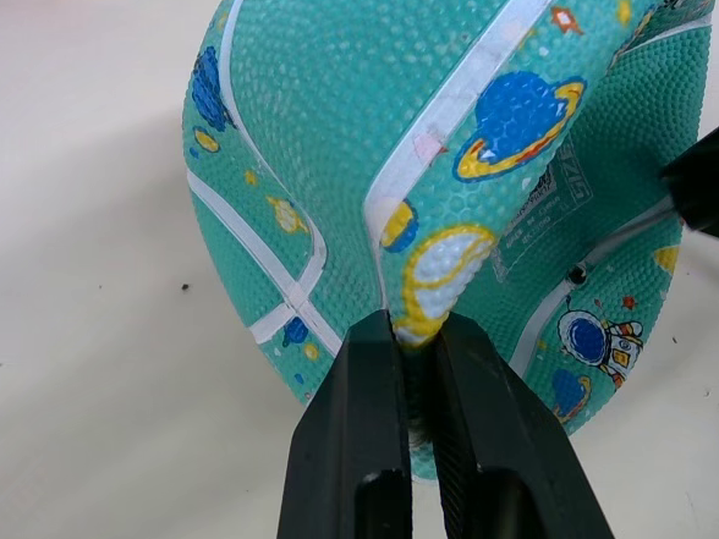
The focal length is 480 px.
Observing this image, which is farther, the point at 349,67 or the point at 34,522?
the point at 34,522

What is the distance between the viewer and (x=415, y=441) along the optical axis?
0.088 meters

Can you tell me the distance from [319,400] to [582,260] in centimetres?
12.7

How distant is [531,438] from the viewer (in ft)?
0.211

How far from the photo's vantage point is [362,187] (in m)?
0.080

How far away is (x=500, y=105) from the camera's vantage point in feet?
0.242

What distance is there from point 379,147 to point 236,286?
84 mm

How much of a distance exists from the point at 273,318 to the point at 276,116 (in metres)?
0.060

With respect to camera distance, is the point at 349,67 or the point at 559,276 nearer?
the point at 349,67

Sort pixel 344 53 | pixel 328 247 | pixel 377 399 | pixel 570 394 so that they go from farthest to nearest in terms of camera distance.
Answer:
1. pixel 570 394
2. pixel 328 247
3. pixel 344 53
4. pixel 377 399

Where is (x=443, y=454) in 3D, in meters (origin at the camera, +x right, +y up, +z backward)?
(0.013, -0.029, -0.075)

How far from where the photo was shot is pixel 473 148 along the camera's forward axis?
2.90 inches

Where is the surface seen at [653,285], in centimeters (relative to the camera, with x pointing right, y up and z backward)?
(9.7, -0.5, -15.8)

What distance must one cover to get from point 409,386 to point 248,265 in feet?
0.243

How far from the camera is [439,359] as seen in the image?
76 millimetres

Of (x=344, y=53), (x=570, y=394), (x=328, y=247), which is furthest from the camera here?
(x=570, y=394)

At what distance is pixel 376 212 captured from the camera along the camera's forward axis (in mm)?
77

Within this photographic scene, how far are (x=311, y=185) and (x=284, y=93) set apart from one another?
1.9 cm

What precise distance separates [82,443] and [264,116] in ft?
0.516

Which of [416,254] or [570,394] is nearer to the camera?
[416,254]

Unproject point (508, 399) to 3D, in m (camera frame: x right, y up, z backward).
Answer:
(0.021, -0.018, -0.068)

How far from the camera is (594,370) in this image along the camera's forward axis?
148mm

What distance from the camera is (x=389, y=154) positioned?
0.077 metres
